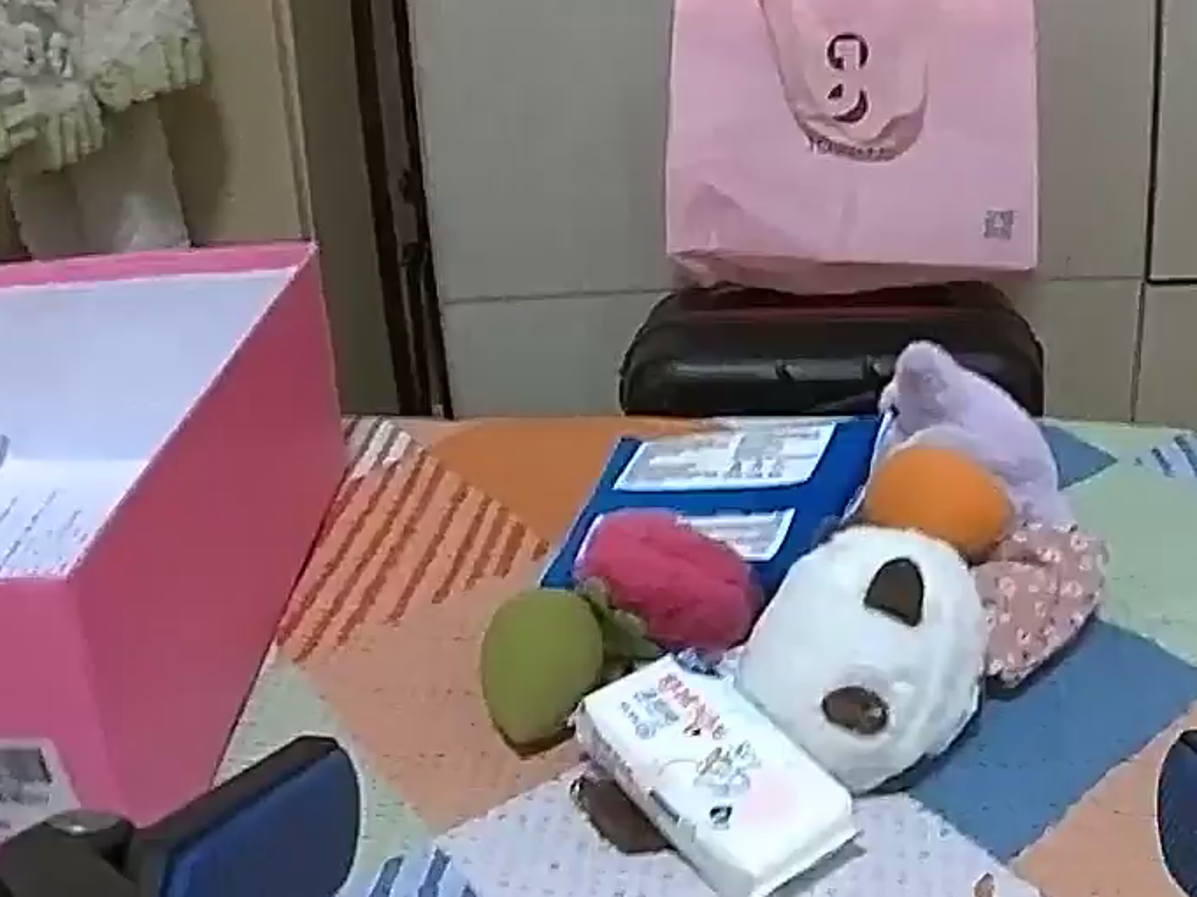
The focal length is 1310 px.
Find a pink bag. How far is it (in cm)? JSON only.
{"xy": [852, 125], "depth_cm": 108.9}
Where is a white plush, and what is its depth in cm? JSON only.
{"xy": [860, 664], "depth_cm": 37.3}
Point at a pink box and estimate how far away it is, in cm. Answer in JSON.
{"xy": [32, 520], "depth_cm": 55.3}
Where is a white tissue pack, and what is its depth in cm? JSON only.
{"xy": [715, 775], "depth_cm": 36.9}
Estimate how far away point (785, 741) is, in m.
0.38
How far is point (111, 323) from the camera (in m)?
0.56
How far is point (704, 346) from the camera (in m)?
1.11
